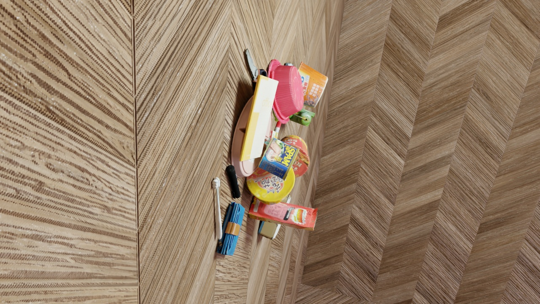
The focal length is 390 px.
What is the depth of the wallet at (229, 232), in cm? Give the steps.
Edges: (237, 203), (224, 255)
Real size parallel to the image plane: about 13.8 cm
Size in the image = sqrt((237 - 224)^2 + (255 - 203)^2) = 54 px
Distance = focal length * real size / size in the image = 390 * 13.8 / 54 = 99.7 cm
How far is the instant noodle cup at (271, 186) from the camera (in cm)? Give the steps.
Edges: (246, 181), (295, 181)
Real size parallel to the image plane: about 14.5 cm
Size in the image = 295 - 246 = 49 px
Distance = focal length * real size / size in the image = 390 * 14.5 / 49 = 115.4 cm
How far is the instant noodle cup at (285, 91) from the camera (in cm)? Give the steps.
Edges: (276, 59), (284, 124)
Real size parallel to the image plane: about 19.6 cm
Size in the image = sqrt((284 - 276)^2 + (124 - 59)^2) = 65 px
Distance = focal length * real size / size in the image = 390 * 19.6 / 65 = 117.6 cm
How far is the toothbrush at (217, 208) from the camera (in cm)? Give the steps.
Edges: (215, 177), (218, 240)
Real size parallel to the image plane: about 14.3 cm
Size in the image = sqrt((218 - 215)^2 + (240 - 177)^2) = 63 px
Distance = focal length * real size / size in the image = 390 * 14.3 / 63 = 88.5 cm
